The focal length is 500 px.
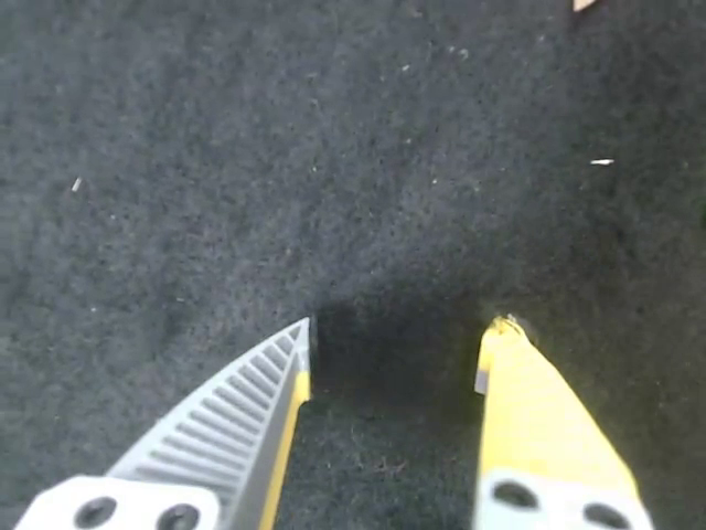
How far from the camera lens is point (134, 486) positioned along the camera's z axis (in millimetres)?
71

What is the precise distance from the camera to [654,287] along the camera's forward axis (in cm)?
12.6

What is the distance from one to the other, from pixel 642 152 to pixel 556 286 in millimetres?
36

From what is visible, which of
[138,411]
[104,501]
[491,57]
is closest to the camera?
[104,501]

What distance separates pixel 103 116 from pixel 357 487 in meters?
0.12

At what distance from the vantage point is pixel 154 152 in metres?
0.12

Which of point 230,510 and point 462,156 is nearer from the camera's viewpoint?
point 230,510

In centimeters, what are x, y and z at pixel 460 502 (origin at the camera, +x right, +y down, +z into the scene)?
(3.4, 6.9, 14.2)

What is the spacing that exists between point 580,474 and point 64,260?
120 mm

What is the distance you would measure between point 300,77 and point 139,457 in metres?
0.08

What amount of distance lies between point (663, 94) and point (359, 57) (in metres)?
0.07

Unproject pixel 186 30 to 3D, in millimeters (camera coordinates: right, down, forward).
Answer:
(-34, -50, 110)

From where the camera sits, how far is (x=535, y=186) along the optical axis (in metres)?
0.12

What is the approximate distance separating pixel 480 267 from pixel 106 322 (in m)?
0.10

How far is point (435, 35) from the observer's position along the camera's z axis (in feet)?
0.36

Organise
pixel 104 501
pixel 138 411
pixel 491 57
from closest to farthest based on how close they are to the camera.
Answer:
pixel 104 501 → pixel 491 57 → pixel 138 411

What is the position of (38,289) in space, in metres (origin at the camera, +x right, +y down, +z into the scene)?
(-0.076, 0.008, 0.126)

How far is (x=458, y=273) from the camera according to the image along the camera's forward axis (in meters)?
0.12

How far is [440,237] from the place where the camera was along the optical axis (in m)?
0.12

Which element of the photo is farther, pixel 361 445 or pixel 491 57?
pixel 361 445

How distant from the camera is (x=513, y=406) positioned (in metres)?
0.10

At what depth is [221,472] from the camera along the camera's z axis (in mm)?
78

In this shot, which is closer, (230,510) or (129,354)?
(230,510)
